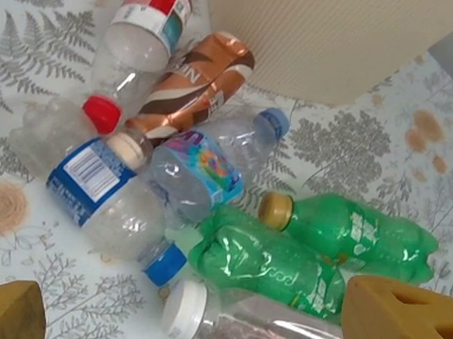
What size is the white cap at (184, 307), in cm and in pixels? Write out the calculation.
Real span ≈ 3.7 cm
Edges: (174, 338), (193, 282)
Span in pixels = sqrt((193 - 174)^2 + (338 - 282)^2) = 59 px
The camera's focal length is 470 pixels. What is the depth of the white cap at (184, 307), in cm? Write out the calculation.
Depth = focal length * real span / span in pixels = 470 * 3.7 / 59 = 29.5 cm
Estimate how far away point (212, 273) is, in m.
0.333
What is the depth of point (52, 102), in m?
0.369
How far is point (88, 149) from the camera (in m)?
0.330
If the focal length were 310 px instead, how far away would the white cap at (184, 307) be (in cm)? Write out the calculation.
Depth = focal length * real span / span in pixels = 310 * 3.7 / 59 = 19.4 cm
